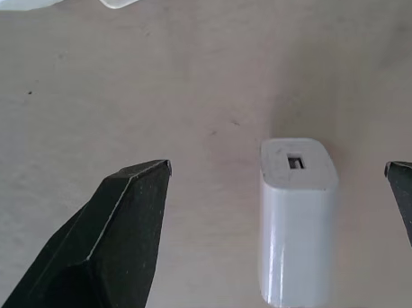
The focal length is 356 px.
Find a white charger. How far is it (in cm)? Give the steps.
Pixel: (299, 217)
Endpoints: (261, 223), (333, 224)
Size in pixels = √((333 - 261)² + (224 - 223)²) = 72 px
Physical size ≈ 2.2 cm
Distance = focal length · physical size / size in pixels = 356 · 2.2 / 72 = 10.9 cm
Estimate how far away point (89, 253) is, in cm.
5.9
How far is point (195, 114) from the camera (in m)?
0.12
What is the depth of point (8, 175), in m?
0.13
